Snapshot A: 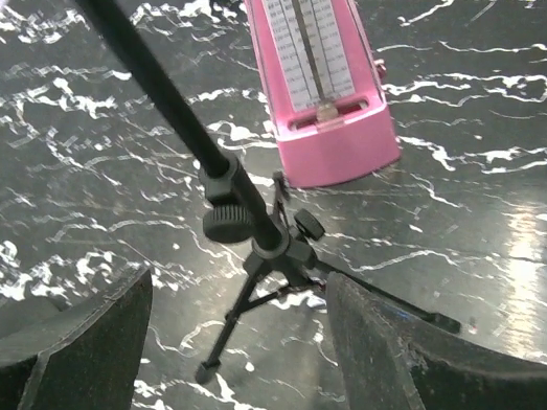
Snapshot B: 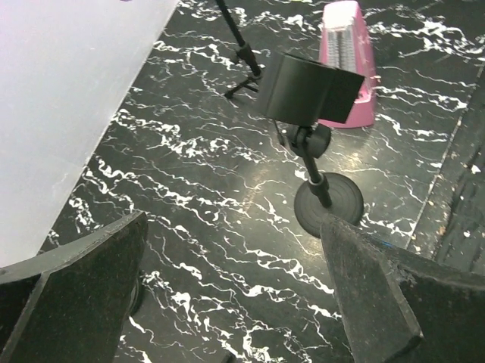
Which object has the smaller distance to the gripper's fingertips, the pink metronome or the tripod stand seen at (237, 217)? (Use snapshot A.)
tripod stand
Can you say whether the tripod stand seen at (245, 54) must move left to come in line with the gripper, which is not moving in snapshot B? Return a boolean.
True
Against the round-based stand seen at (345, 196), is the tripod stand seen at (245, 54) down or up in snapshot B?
up
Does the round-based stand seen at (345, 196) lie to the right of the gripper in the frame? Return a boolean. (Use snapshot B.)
True
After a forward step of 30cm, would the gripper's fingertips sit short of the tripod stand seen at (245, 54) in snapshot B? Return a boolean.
True
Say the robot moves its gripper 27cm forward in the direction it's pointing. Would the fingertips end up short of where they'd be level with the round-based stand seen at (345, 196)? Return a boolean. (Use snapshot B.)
False
